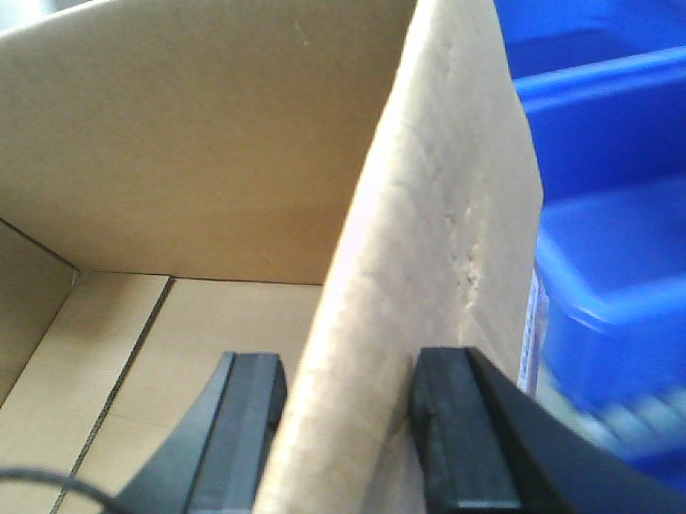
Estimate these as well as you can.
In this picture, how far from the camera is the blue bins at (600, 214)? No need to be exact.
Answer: Close to 70 centimeters.
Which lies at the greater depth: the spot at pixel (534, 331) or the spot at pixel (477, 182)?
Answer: The spot at pixel (534, 331) is further away.
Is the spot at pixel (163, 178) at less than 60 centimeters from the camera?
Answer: yes
